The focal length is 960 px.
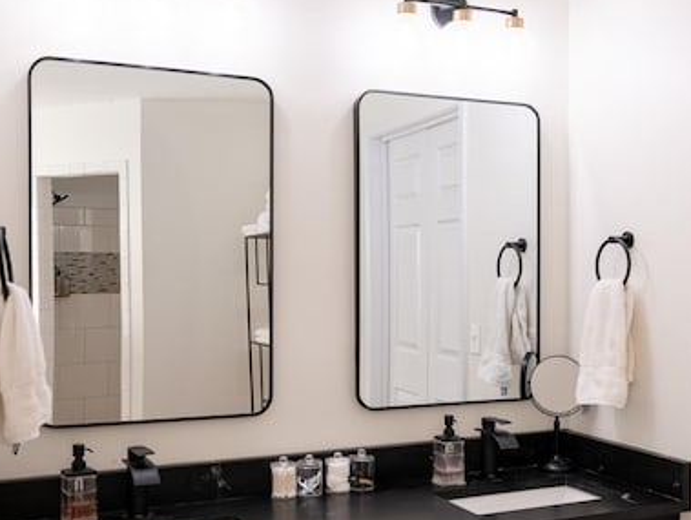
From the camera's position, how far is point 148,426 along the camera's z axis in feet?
8.42

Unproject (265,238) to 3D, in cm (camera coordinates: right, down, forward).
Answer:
(-22, -6, 268)

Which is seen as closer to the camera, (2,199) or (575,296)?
(2,199)

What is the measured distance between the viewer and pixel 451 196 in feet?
9.35

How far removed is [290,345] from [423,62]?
3.03 ft

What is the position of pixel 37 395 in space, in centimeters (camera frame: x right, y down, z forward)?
(-67, 30, 218)

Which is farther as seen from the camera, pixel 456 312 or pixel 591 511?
pixel 456 312

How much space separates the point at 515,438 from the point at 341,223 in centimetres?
80

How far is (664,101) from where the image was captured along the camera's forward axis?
103 inches

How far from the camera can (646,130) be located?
2687 mm

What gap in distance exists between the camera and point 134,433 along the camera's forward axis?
2.55 m

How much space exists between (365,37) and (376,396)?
1034mm

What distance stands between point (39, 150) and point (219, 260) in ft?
1.69

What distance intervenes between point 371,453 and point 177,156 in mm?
982

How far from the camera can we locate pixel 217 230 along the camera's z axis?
2.62 m

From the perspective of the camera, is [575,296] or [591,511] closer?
[591,511]

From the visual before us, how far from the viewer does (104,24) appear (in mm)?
2552

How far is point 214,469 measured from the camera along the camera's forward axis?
259 cm

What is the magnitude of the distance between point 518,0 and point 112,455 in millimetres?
1785

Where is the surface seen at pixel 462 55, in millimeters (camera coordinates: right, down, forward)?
(354, -615, 2924)

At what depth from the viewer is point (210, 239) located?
2.62 m
